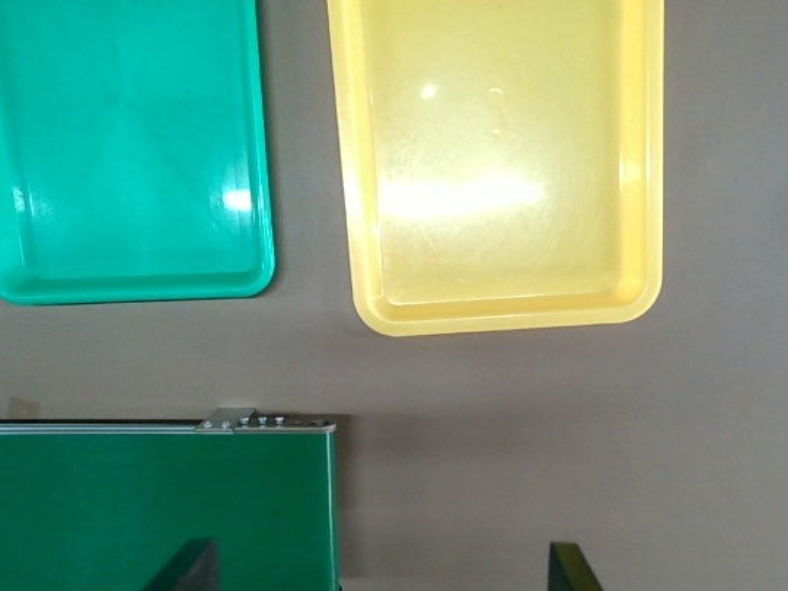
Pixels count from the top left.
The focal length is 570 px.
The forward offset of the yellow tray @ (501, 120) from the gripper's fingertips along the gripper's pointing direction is 34 cm.
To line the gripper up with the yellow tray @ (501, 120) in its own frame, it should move 8 cm right and 22 cm up.
